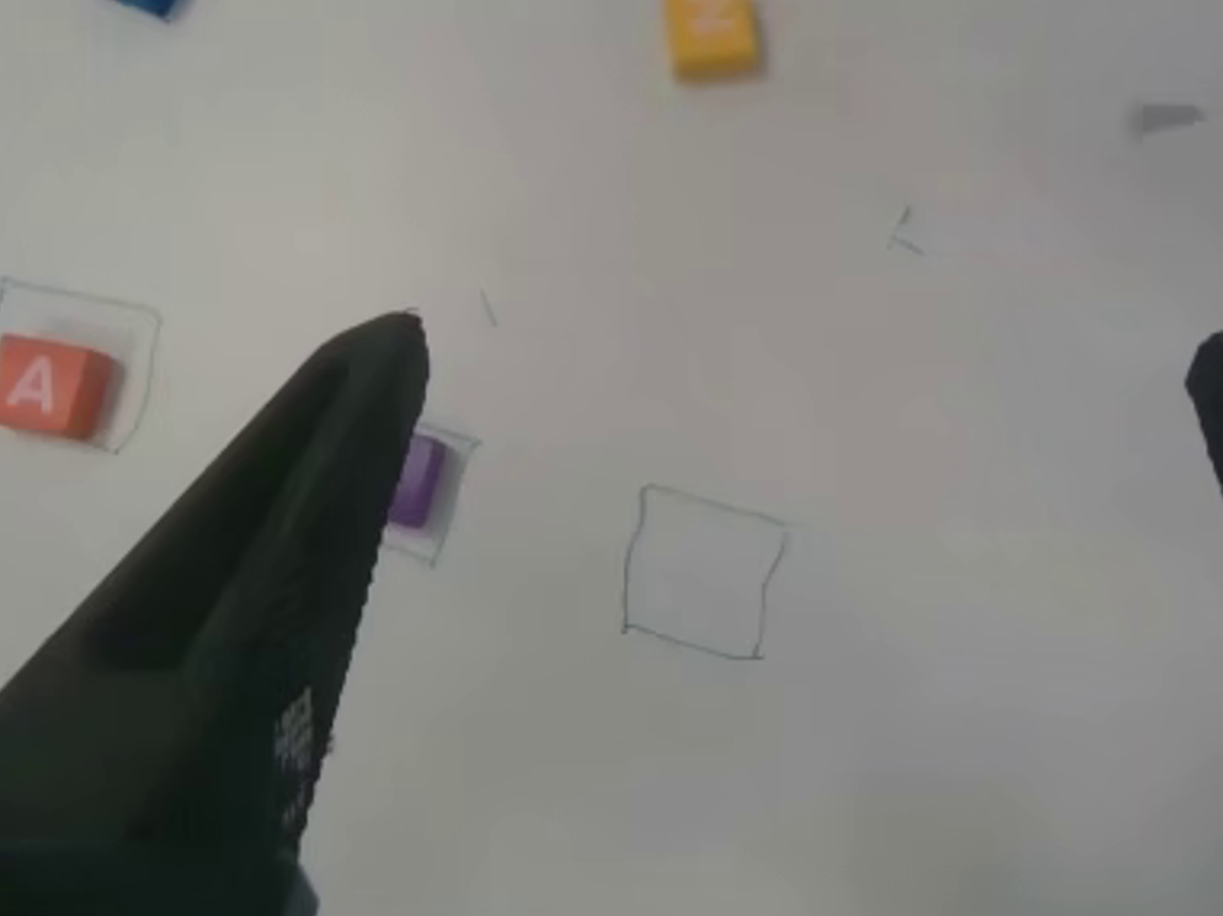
Width of the bare drawn square at pixel (709, 549) greater than 4.3 in? Return a boolean.
false
How much is the distance from the bare drawn square at pixel (709, 549) to the orange-red block at pixel (46, 385), in inches? Reply in plain English.
The real-world distance between the bare drawn square at pixel (709, 549) and the orange-red block at pixel (46, 385) is approximately 8.7 in.
